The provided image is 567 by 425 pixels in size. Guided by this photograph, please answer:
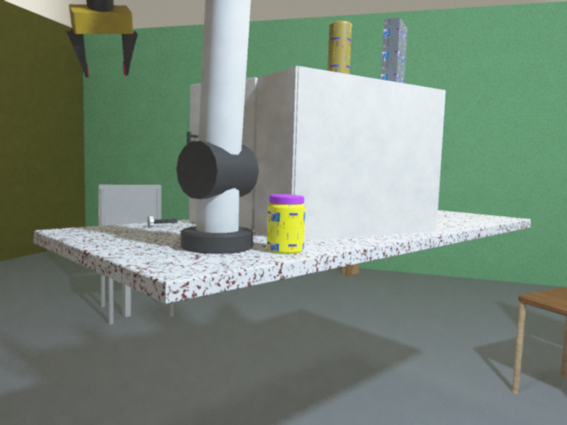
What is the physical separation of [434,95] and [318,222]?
1.535 ft

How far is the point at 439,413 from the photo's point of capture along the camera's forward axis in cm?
193.4

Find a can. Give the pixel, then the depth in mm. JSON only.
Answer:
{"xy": [339, 47], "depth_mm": 1072}

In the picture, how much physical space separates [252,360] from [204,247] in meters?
1.72

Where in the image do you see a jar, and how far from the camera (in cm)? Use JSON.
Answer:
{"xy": [285, 224], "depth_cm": 83.4}

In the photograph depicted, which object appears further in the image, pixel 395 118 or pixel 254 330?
pixel 254 330

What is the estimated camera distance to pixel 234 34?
812mm

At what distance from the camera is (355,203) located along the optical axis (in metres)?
1.07

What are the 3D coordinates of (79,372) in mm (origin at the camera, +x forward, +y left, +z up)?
(2201, 976, -769)

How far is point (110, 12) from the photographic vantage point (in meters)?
0.97

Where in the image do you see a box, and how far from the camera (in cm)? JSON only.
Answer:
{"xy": [394, 50], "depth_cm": 117.2}

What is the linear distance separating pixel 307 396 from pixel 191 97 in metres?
1.44

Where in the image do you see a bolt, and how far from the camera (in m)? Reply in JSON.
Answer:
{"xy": [166, 221], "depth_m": 1.146}

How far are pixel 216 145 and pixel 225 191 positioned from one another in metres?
0.09

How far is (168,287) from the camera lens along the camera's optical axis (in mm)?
624

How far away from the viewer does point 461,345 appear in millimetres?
2694

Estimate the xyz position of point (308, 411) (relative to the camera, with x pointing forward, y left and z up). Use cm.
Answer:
(191.4, -10.5, -83.1)

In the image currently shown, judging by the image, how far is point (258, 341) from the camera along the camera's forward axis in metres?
2.67

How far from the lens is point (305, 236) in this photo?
1.01 metres

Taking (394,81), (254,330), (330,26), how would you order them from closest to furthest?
(330,26)
(394,81)
(254,330)

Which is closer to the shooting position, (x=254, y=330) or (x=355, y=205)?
(x=355, y=205)
